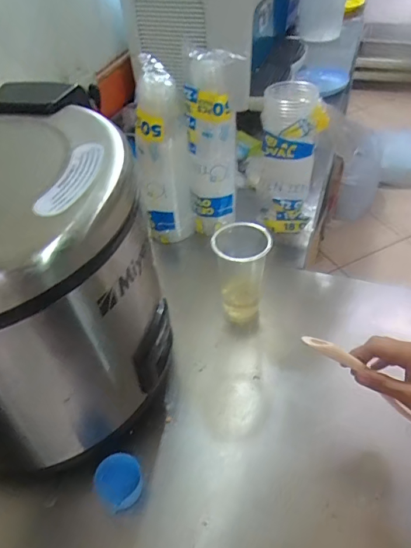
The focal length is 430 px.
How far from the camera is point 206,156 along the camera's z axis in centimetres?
81.8

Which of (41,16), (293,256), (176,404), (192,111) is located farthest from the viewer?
(41,16)

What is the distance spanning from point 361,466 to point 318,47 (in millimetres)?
1798

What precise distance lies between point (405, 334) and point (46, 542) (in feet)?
2.18

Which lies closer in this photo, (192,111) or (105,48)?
(192,111)

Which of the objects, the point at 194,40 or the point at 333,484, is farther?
the point at 194,40

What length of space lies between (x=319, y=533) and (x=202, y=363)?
0.929ft

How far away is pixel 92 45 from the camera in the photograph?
1.20 m

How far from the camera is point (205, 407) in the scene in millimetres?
640

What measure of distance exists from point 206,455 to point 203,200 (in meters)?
0.49

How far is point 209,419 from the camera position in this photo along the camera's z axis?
0.62 m

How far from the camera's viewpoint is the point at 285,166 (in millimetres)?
811

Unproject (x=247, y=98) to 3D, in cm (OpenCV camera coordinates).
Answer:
(12.2, -50.4, 123.9)

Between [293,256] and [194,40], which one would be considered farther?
[194,40]

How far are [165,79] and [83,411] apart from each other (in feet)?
1.73

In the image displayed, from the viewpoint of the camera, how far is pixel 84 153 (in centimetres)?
46.0

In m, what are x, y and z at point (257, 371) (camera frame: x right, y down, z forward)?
(0.082, 0.152, 0.673)

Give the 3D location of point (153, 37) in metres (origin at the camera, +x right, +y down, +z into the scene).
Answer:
(-0.142, -0.645, 1.176)

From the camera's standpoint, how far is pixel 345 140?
0.93 meters

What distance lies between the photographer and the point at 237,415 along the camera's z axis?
629 millimetres

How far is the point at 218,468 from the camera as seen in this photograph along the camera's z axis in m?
0.57

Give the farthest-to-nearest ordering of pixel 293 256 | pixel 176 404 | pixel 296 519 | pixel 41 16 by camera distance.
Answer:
pixel 41 16 → pixel 293 256 → pixel 176 404 → pixel 296 519

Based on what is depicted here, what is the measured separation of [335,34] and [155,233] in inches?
60.44
